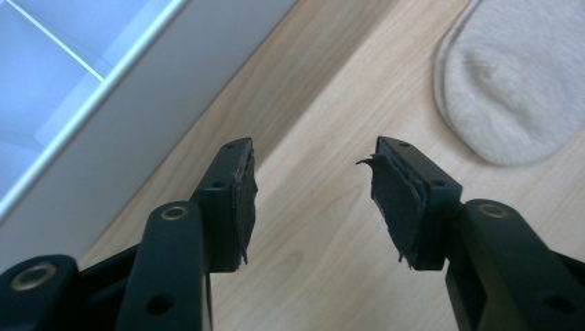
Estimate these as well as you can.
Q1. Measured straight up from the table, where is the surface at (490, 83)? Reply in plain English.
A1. Its height is 0.0 centimeters.

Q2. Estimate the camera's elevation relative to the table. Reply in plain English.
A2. The camera is at 16.5 centimeters.

